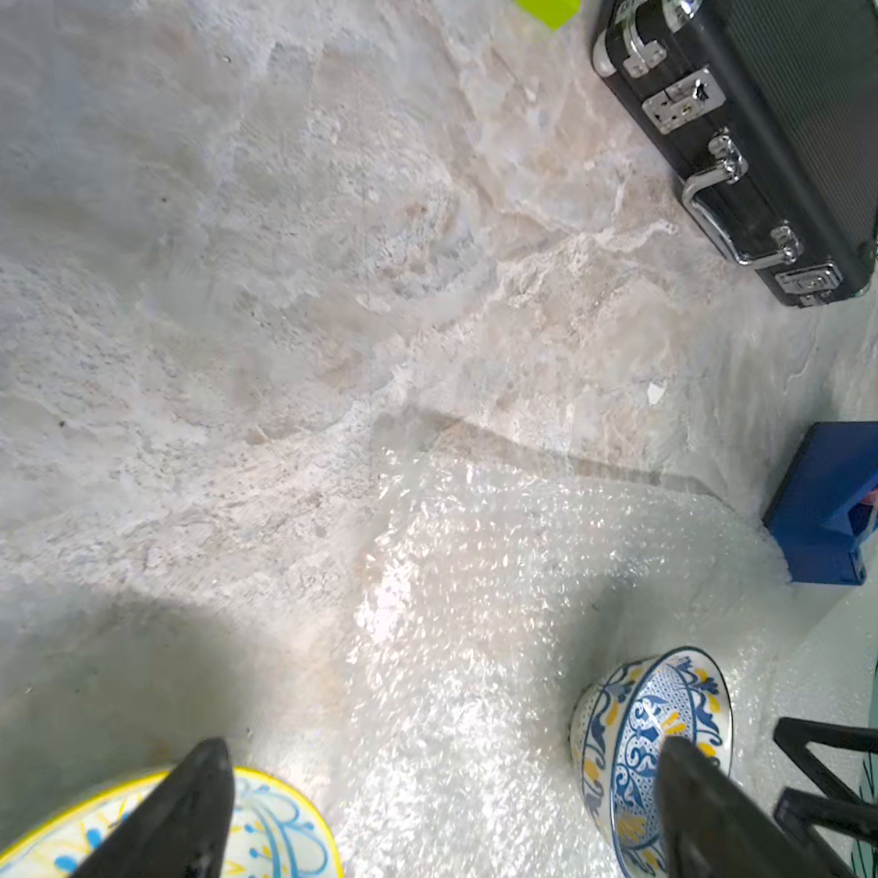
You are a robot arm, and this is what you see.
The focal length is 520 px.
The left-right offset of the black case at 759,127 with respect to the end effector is 19.2 centimetres to the right.
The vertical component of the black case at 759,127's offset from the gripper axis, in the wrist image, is 11.1 centimetres up.
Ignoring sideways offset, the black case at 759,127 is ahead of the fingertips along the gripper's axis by 30.3 centimetres.
